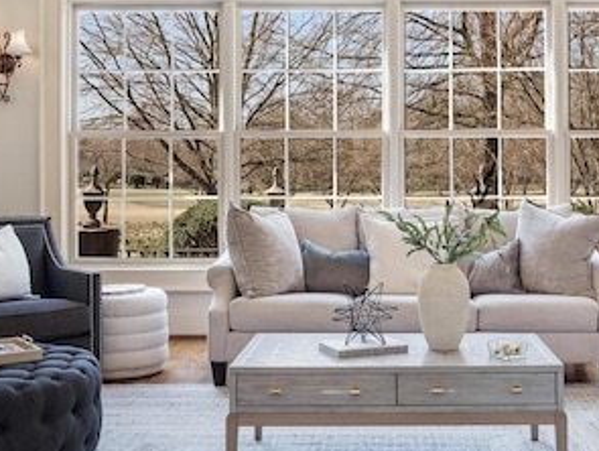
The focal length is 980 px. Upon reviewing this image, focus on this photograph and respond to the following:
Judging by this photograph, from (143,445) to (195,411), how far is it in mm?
614

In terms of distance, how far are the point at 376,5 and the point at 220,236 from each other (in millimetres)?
1949

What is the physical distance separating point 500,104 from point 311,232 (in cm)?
182

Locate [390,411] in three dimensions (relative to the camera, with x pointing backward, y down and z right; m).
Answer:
(-3.60, 0.68, 0.34)

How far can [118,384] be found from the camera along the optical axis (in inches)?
216

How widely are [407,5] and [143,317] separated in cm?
281

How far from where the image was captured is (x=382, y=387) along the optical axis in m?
3.60

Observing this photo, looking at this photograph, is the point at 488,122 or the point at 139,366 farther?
the point at 488,122

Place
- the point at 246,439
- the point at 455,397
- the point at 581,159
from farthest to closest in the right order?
the point at 581,159 > the point at 246,439 > the point at 455,397

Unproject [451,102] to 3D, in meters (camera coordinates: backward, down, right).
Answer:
(-6.73, -0.86, 1.06)

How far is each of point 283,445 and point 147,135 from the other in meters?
3.29

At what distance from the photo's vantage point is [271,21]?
6834mm

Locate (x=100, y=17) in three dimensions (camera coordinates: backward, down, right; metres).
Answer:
(-6.99, -1.47, -1.39)

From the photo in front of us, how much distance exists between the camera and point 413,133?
673 centimetres

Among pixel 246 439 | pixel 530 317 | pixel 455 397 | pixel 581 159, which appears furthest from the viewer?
pixel 581 159

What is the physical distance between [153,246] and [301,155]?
1225 mm

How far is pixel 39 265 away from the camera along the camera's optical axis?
5759mm

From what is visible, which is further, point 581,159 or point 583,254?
point 581,159

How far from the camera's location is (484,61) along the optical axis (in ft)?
22.0

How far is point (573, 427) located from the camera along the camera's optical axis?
14.3ft

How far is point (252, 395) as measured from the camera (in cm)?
363

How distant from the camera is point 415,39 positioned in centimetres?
674

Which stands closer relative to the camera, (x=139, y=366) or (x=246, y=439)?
(x=246, y=439)
